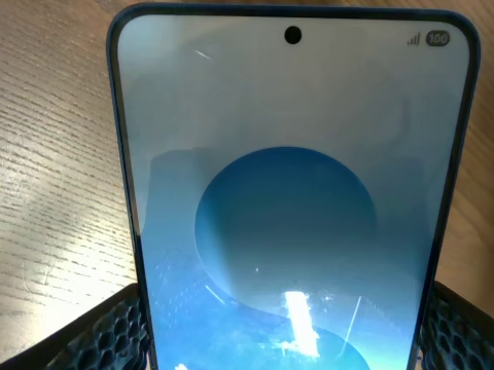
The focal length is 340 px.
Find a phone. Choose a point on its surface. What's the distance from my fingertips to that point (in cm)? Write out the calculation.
Where the fingertips would meet: pixel (274, 303), depth ≈ 9.5 cm
Phone: pixel (291, 107), depth ≈ 7.1 cm
Ahead = object depth - fingertip depth = 7.1 - 9.5 = -2.4 cm
Right of the fingertips ≈ 0.4 cm
Down from the fingertips ≈ -5.0 cm
Distance = sqrt(ahead^2 + right^2 + down^2) = sqrt((-2.4)^2 + 0.4^2 + (-5.0)^2) = 5.6 cm
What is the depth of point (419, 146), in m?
0.074
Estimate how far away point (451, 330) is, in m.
0.071
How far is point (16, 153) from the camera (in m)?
0.184
